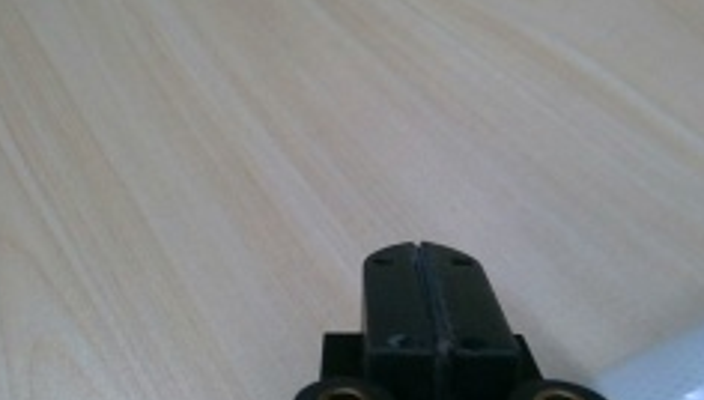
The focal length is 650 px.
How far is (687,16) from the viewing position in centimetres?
18.5

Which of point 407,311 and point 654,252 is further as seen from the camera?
point 654,252

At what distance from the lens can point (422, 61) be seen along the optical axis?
192 mm

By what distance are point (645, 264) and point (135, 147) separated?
0.140 meters

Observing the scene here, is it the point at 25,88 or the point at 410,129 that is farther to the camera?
the point at 25,88

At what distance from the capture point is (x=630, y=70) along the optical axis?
0.177m

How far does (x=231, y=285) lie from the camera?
15.8cm

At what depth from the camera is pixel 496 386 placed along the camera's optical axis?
0.244ft

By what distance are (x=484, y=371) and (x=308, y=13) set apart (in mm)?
164

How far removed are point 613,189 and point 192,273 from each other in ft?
0.344

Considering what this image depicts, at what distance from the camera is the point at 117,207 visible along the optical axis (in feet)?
0.588

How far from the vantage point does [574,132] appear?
6.59 inches

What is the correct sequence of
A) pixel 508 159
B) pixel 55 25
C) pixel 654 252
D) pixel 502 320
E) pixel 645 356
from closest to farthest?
pixel 502 320
pixel 645 356
pixel 654 252
pixel 508 159
pixel 55 25

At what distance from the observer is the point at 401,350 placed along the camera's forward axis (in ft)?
0.246

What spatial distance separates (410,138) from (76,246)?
3.71 inches

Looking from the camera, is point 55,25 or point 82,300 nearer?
point 82,300

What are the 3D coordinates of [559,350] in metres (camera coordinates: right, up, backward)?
(0.044, -0.032, -0.135)

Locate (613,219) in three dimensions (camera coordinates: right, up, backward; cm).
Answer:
(6.1, -0.5, -15.1)

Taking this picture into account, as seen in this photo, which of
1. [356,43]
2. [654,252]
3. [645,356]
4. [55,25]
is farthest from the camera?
[55,25]

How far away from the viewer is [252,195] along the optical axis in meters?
0.173

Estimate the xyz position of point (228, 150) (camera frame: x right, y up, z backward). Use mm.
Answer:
(-35, 14, -184)

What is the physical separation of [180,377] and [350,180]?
0.213 ft

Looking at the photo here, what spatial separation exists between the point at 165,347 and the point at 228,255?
1.08 inches
